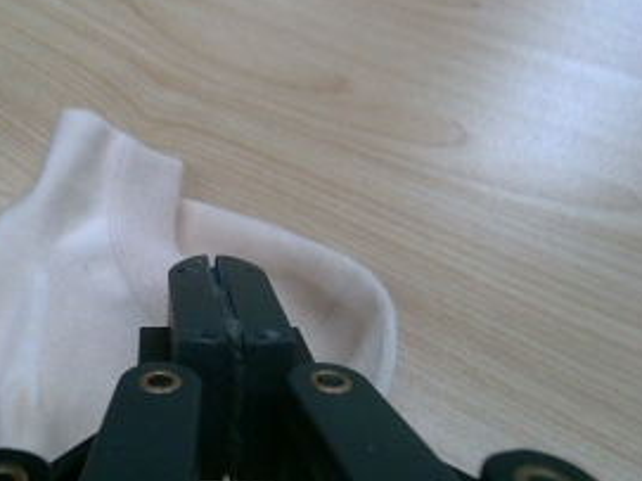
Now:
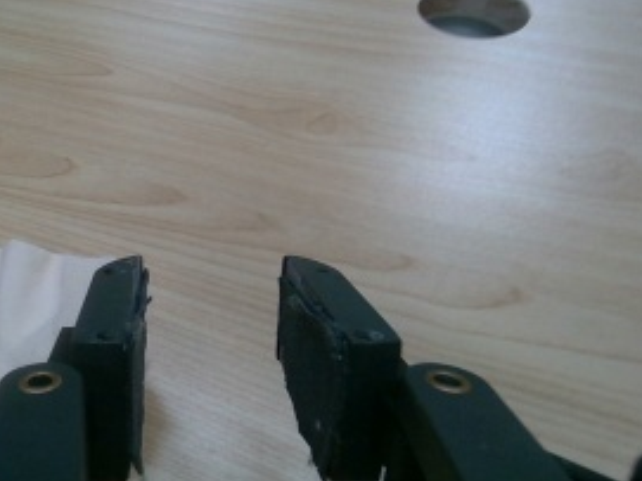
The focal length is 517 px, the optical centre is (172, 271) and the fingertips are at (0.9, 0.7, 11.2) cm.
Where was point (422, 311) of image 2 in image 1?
out of view
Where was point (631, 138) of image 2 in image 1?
out of view
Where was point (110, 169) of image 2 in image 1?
[522, 148]
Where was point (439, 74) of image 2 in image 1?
out of view
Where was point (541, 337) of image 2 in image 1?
out of view
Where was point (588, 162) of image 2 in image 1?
out of view
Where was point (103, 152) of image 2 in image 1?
[505, 122]
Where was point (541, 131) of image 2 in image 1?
out of view
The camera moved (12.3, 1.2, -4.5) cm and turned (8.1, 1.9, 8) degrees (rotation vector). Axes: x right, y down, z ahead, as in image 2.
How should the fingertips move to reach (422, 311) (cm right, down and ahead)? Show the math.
In image 1: out of view, so can't triangulate
Estimated depth ≈ 16.1 cm
Right of the camera = (x - centre x) × depth / focal length = (422 - 172) × 16.1 / 517 = 7.8 cm
Down from the camera = (y - centre y) × depth / focal length = (311 - 271) × 16.1 / 517 = 1.2 cm
Offset = (right, down, depth) - fingertips = (7.8, 1.2, 16.1) - (0.9, 0.7, 11.2) = (6.9, 0.5, 4.9) cm
Between the fingers? no
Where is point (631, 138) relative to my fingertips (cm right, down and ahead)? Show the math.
In image 1: out of view, so can't triangulate
Estimated depth ≈ 19.3 cm
Right of the camera ≈ 17.3 cm
Down from the camera ≈ -5.0 cm
Offset = (right, down, depth) - fingertips = (17.3, -5.0, 19.3) - (0.9, 0.7, 11.2) = (16.4, -5.7, 8.1) cm
Between the fingers? no
